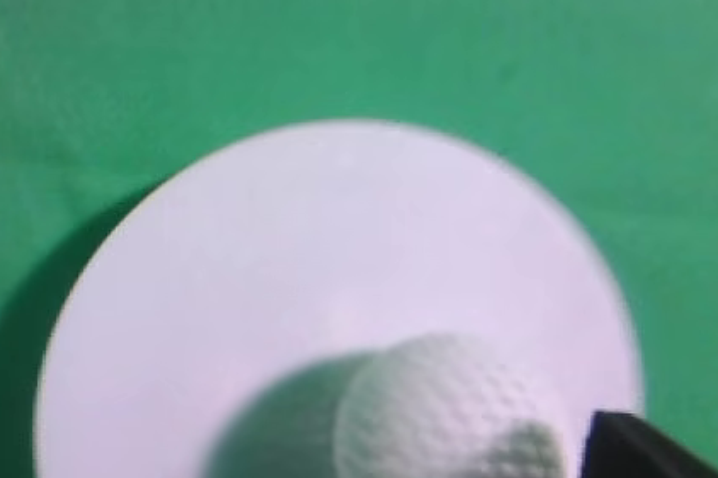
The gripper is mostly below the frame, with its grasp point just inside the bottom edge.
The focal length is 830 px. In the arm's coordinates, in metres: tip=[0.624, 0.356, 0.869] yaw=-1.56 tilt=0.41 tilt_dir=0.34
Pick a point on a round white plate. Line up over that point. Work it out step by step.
Round white plate: pixel (232, 334)
Spot straight below the gripper: (310, 413)
Error right in the image ≈ -0.016 m
Error up in the image ≈ 0.016 m
Image right, in the arm's axes = (cos(yaw), sin(yaw)) = (cos(-1.56), sin(-1.56)) = (0.011, -1.000)
Image up, in the arm's axes = (-sin(yaw), cos(yaw)) = (1.000, 0.011)
Move = error right · image right + error up · image up = -0.016 · (0.011, -1.000) + 0.016 · (1.000, 0.011) = (0.016, 0.016) m
Goal = tip + move = (0.624, 0.356) + (0.016, 0.016) = (0.640, 0.372) m
Distance to move = √(0.016² + 0.016²) = 0.023 m
Lined up already (within 0.02 m)? 0.023 ≥ 0.02, so no
